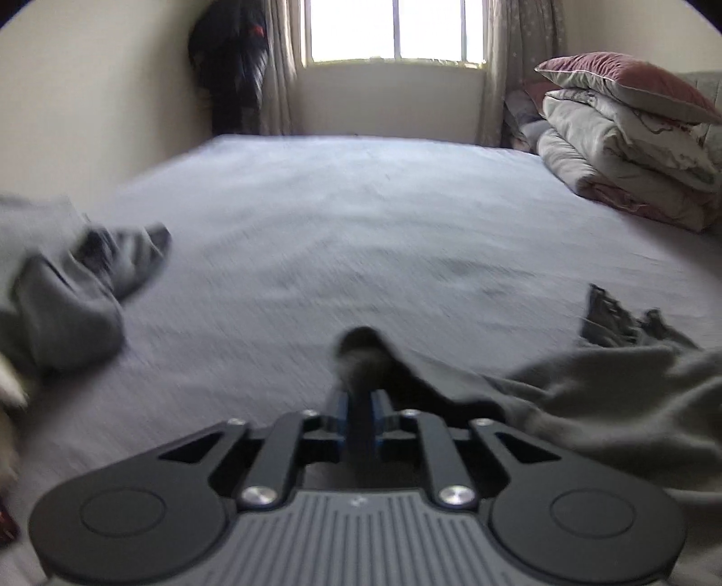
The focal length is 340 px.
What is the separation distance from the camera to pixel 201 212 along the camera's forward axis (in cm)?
56.7

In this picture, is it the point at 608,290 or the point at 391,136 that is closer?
the point at 608,290

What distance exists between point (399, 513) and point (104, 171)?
1931mm

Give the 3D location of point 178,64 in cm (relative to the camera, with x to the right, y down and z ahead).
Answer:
(-115.7, -163.3, 148.3)

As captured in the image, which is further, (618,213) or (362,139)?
(362,139)

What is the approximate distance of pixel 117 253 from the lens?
0.348 metres

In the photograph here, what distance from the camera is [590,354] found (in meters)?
0.200

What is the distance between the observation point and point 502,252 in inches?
16.59

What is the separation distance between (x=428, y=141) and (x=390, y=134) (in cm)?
112.0

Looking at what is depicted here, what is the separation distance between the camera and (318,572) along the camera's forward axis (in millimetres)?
42

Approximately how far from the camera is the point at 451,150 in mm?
1067

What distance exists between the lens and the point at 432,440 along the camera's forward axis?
8.4cm

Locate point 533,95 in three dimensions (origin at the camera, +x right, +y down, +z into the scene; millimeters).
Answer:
(1100, -1396, 1567)

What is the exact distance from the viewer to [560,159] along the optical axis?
2.733 feet

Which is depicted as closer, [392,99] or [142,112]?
[142,112]

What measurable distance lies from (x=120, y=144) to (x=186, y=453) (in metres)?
1.977

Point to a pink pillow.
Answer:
(630, 80)

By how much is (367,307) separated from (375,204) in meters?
0.309
